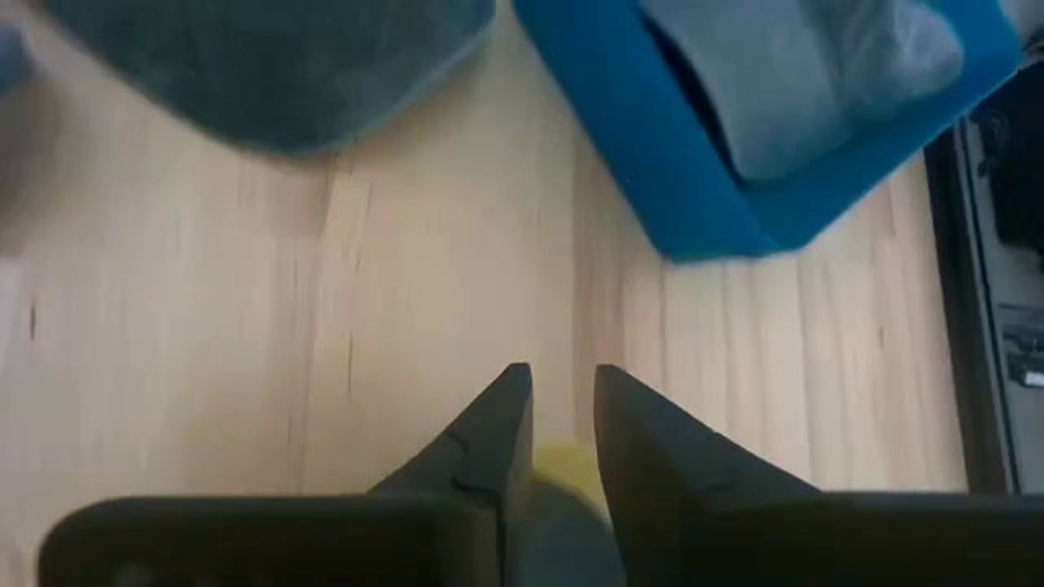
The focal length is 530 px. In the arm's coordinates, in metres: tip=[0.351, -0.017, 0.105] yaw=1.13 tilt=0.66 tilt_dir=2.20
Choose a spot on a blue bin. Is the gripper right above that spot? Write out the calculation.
Blue bin: at (712, 217)
Spot straight below the gripper: (443, 399)
Offset right in the image ≈ 0.102 m
Offset up in the image ≈ 0.075 m
Image right, in the arm's axes = (cos(yaw), sin(yaw)) = (cos(1.13), sin(1.13)) = (0.427, 0.904)
Image up, in the arm's axes = (-sin(yaw), cos(yaw)) = (-0.904, 0.427)
Move = offset right * image right + offset up * image up = 0.102 * (0.427, 0.904) + 0.075 * (-0.904, 0.427) = (-0.024, 0.124) m
Goal = tip + move = (0.351, -0.017) + (-0.024, 0.124) = (0.327, 0.107) m
Length of the move = sqrt((-0.024)^2 + 0.124^2) = 0.126 m
Lined up (within 0.02 m)? 0.126 >= 0.02, so no
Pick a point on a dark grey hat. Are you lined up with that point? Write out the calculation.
Dark grey hat: at (287, 72)
Spot straight below the gripper: (443, 399)
Offset right in the image ≈ -0.067 m
Offset up in the image ≈ 0.113 m
Image right, in the arm's axes = (cos(yaw), sin(yaw)) = (cos(1.13), sin(1.13)) = (0.427, 0.904)
Image up, in the arm's axes = (-sin(yaw), cos(yaw)) = (-0.904, 0.427)
Move = offset right * image right + offset up * image up = -0.067 * (0.427, 0.904) + 0.113 * (-0.904, 0.427) = (-0.131, -0.012) m
Goal = tip + move = (0.351, -0.017) + (-0.131, -0.012) = (0.220, -0.029) m
Length of the move = sqrt((-0.131)^2 + (-0.012)^2) = 0.132 m
Lined up (within 0.02 m)? 0.132 >= 0.02, so no
